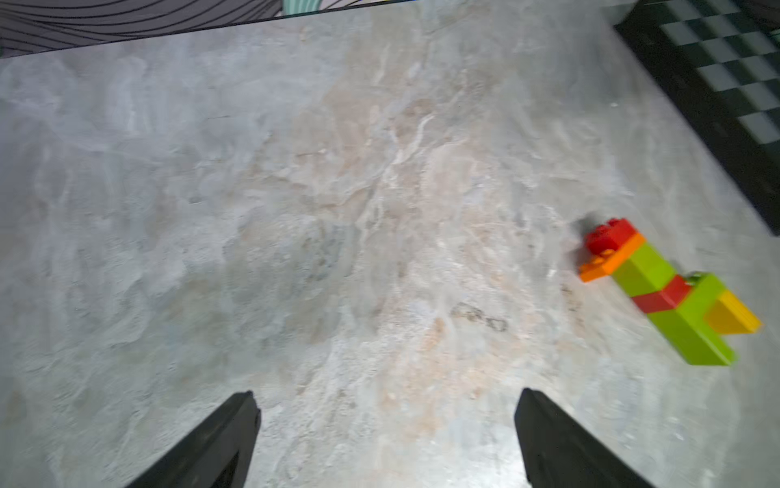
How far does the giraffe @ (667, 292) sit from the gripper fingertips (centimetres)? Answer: 31.9
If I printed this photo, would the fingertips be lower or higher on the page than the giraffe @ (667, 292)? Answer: lower
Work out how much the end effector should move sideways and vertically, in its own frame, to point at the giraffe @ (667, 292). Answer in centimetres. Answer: right 27.2 / down 6.6
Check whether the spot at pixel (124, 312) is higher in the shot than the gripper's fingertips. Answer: yes
